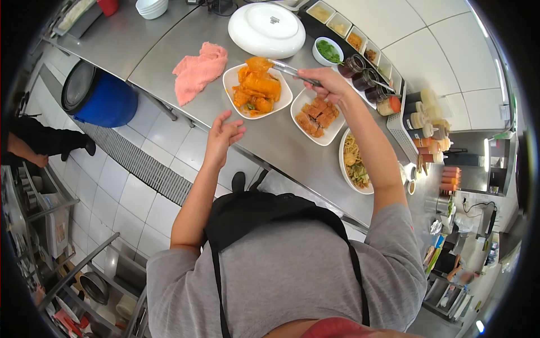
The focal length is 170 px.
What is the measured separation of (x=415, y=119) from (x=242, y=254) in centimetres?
65.7

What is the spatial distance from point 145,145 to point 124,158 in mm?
219

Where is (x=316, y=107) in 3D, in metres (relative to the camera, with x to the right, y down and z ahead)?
(0.131, -0.169, 0.411)

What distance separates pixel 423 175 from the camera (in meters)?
0.648

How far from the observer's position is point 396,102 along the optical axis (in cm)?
44.8

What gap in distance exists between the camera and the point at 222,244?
0.220m

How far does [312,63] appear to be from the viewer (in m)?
0.466

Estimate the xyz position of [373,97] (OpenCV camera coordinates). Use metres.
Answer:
(0.380, -0.268, 0.484)

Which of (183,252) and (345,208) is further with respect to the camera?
(345,208)

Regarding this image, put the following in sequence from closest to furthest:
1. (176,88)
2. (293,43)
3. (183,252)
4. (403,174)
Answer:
(183,252)
(176,88)
(293,43)
(403,174)

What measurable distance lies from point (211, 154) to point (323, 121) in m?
0.290

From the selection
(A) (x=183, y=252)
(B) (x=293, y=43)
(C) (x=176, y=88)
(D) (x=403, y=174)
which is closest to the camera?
(A) (x=183, y=252)

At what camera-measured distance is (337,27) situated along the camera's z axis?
0.431 metres

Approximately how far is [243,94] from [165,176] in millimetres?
1055

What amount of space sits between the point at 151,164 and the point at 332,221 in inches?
50.44

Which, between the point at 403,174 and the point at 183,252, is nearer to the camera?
the point at 183,252

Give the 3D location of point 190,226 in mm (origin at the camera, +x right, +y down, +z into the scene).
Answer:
(-152, 105, 314)

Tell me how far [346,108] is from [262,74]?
7.29 inches

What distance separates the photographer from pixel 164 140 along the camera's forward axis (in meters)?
1.095

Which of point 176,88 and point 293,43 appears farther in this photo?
point 293,43

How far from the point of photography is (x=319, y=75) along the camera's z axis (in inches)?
11.26

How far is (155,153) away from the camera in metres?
1.095

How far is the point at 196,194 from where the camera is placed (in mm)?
330
